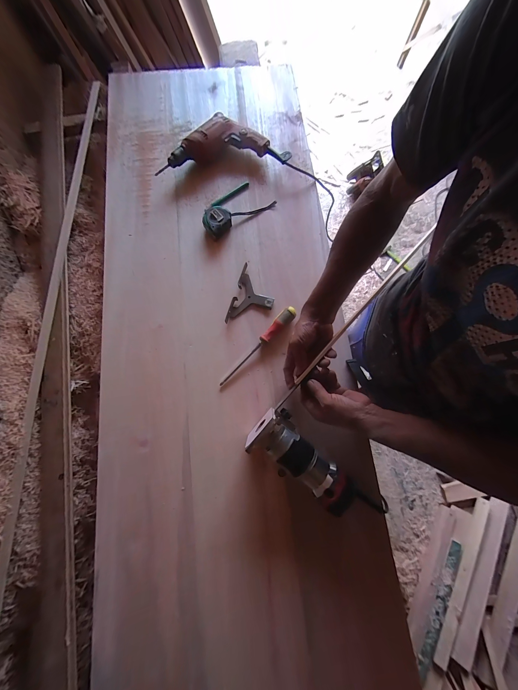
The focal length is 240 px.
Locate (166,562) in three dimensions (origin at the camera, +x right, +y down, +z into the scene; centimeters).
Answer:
(-17.9, 42.3, 46.8)

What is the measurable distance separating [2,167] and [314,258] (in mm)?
829

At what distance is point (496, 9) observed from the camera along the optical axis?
0.162 m

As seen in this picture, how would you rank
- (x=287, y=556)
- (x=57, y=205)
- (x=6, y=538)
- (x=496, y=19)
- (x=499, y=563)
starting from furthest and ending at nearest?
(x=499, y=563)
(x=57, y=205)
(x=6, y=538)
(x=287, y=556)
(x=496, y=19)

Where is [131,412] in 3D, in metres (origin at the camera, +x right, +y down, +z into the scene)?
(-0.263, 0.139, 0.495)

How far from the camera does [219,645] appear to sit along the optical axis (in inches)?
17.61

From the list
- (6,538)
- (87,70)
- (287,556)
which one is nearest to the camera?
(287,556)

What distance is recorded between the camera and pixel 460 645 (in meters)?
0.939

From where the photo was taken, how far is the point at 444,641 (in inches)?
36.90

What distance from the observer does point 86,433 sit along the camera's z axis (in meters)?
0.578

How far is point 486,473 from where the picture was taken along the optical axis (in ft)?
1.039

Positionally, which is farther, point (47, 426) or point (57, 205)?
point (57, 205)

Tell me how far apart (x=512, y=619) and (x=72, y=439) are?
1.775m

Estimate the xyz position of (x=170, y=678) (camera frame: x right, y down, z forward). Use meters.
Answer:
(-0.154, 0.582, 0.419)

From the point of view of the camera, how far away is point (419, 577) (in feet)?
3.406

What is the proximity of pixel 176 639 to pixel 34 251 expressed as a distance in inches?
36.03

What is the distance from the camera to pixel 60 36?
2.519 feet

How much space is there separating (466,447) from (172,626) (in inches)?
23.49

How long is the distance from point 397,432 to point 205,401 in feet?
1.197

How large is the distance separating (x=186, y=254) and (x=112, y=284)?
18.5cm

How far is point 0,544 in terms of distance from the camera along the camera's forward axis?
472 mm

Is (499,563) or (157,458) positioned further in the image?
(499,563)
